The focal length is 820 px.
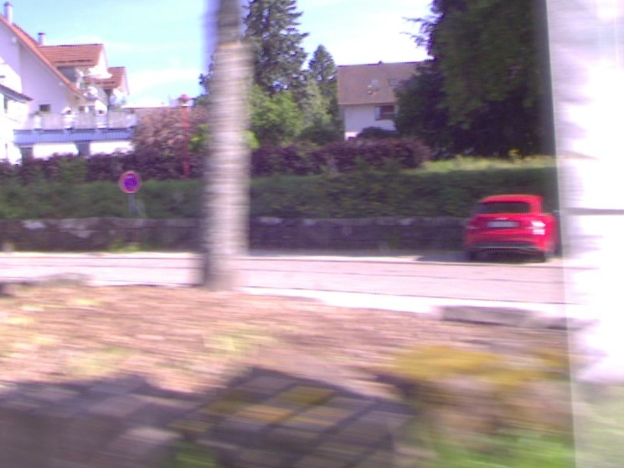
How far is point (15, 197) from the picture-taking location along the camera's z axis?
2708cm

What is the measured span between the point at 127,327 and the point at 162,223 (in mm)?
20814

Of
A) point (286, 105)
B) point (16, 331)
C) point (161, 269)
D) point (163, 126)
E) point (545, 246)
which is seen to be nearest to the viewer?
point (16, 331)

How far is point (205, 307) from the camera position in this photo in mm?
4970

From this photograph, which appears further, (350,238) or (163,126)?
(163,126)

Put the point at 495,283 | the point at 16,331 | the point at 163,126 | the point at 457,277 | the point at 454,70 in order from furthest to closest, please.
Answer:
1. the point at 163,126
2. the point at 454,70
3. the point at 457,277
4. the point at 495,283
5. the point at 16,331

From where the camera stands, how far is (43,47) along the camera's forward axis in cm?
6423

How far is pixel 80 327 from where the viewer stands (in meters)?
4.66

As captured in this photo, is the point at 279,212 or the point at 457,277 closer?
the point at 457,277

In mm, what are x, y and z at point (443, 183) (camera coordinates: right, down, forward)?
(4199, -1579, 26861)

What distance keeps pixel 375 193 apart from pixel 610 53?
2391 centimetres

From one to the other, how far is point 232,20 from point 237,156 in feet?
3.10

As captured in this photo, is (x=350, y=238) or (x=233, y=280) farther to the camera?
(x=350, y=238)

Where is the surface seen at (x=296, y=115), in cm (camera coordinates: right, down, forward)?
(-145, -976, 6989)

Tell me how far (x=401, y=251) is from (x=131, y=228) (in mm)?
7814

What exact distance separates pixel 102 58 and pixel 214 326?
64519 millimetres

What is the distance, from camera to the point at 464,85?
1049 inches

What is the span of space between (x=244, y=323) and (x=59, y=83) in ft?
196

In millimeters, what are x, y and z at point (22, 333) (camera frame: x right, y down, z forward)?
(-1688, 557, 4704)

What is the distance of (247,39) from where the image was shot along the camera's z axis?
5.95 meters

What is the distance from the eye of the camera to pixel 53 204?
25.8 meters

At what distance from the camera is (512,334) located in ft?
15.6

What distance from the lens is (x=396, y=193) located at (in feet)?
86.1
